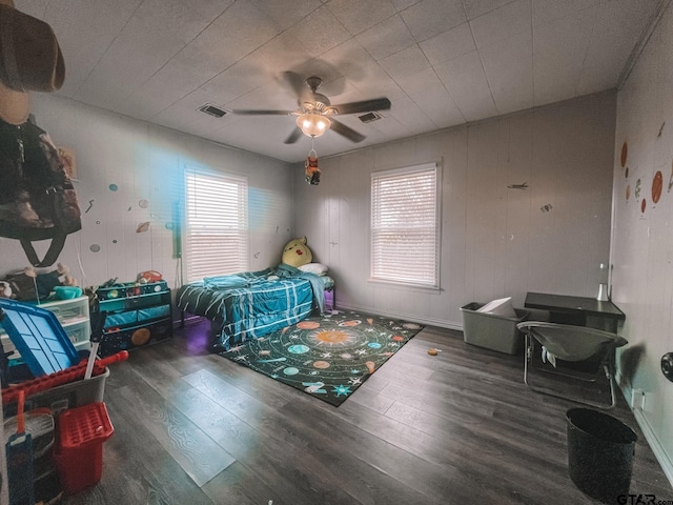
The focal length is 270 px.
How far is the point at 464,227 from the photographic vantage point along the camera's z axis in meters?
3.40

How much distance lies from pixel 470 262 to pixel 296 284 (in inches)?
90.3

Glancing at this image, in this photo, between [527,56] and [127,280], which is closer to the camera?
[527,56]

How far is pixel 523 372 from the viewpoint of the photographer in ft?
7.92

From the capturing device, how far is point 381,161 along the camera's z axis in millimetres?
4012

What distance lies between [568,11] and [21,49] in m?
2.54

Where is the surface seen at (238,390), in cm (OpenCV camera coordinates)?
(-78, 110, 216)

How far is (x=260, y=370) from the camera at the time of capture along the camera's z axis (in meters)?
2.46

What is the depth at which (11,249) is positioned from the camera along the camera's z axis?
239cm

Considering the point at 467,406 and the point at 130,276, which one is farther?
the point at 130,276

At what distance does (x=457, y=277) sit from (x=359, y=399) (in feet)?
7.01

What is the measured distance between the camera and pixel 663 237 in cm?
152

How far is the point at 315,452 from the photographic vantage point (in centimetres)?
154

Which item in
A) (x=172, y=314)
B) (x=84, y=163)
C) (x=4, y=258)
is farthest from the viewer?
(x=172, y=314)

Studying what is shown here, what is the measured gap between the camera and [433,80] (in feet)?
7.79

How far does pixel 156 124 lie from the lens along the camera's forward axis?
3.31m

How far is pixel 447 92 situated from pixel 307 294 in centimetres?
294

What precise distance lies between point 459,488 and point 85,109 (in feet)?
14.4

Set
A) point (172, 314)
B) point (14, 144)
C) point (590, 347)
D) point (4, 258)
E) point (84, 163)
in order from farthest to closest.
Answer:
point (172, 314) → point (84, 163) → point (4, 258) → point (590, 347) → point (14, 144)

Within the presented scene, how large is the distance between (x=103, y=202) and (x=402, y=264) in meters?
3.69

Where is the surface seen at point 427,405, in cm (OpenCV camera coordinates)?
(66, 112, 198)

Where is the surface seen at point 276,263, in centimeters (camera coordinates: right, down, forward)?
(-110, 20, 491)
